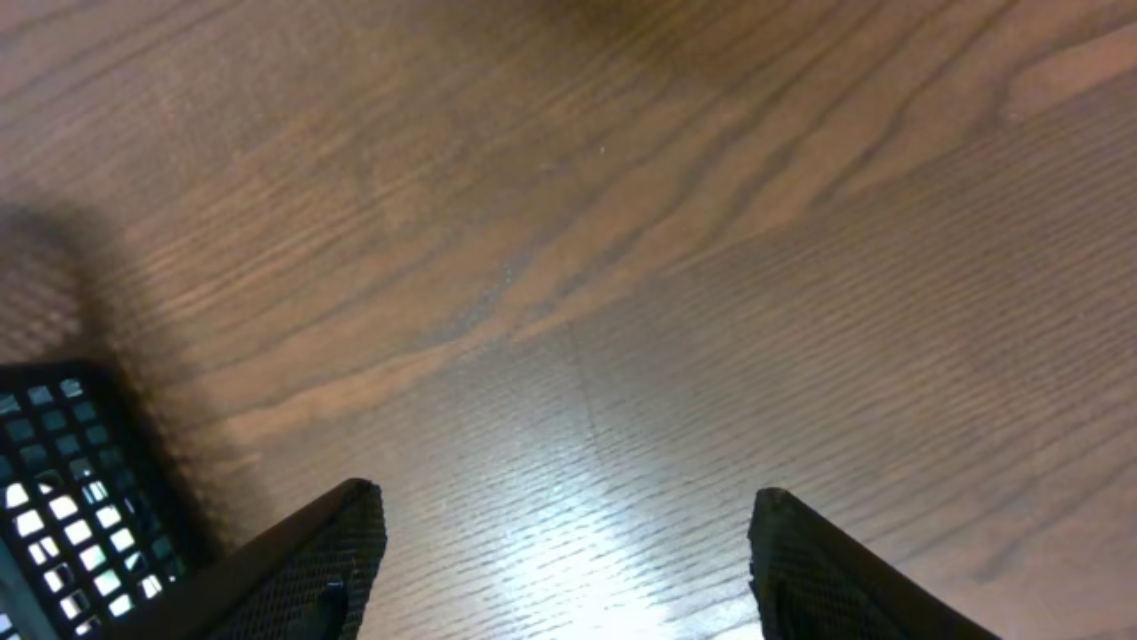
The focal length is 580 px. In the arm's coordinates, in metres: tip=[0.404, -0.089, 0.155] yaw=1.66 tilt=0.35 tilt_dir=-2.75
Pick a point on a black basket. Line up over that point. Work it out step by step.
Black basket: pixel (103, 541)
Spot straight below the gripper: (605, 360)
Error right in the picture: about -0.214 m
Error up in the picture: about -0.075 m
Picture right, in the arm's axes = (cos(yaw), sin(yaw)) = (cos(1.66), sin(1.66)) = (-0.089, 0.996)
Picture up, in the arm's axes = (-sin(yaw), cos(yaw)) = (-0.996, -0.089)
Move = error right * picture right + error up * picture up = -0.214 * (-0.089, 0.996) + (-0.075) * (-0.996, -0.089) = (0.094, -0.206) m
Target = tip + move = (0.404, -0.089) + (0.094, -0.206) = (0.498, -0.295) m
Length of the move = sqrt(0.094^2 + (-0.206)^2) = 0.226 m
Lined up to begin with (within 0.02 m)? 0.226 >= 0.02, so no
